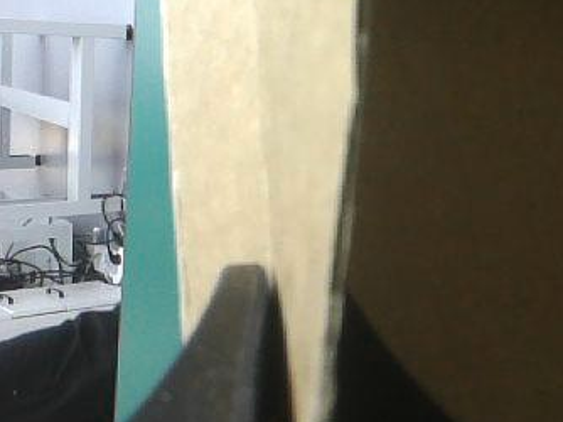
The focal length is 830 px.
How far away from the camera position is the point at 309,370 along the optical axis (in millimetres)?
92

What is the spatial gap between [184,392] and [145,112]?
0.437m

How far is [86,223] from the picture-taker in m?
2.783

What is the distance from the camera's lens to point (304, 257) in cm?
8.9

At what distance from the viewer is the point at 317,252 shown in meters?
0.086

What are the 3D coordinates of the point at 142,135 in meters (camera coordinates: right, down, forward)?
(-0.087, -0.047, 0.518)

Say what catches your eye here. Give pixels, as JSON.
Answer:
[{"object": "box", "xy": [252, 78]}]

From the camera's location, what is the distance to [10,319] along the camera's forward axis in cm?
214.6

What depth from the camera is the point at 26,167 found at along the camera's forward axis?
10.517 ft

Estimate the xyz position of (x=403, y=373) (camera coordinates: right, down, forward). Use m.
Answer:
(0.013, 0.017, 0.089)

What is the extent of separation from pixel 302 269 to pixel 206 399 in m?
0.016

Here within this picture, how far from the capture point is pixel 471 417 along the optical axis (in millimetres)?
170

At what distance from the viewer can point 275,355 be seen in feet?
0.322
